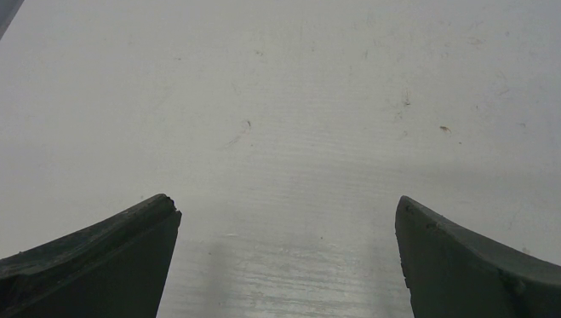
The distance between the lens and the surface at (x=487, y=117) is two hundred eleven millimetres.
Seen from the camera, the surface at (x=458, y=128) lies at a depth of two hundred nine millimetres.
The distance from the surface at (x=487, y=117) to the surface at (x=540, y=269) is one hundred fifty-eight millimetres.
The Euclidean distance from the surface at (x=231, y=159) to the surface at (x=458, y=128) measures one hundred thirty-three millimetres.
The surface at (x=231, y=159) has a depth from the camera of two hundred twelve millimetres.
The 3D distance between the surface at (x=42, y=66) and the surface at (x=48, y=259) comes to two hundred twenty-four millimetres.
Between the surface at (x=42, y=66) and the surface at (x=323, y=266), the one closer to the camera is the surface at (x=323, y=266).
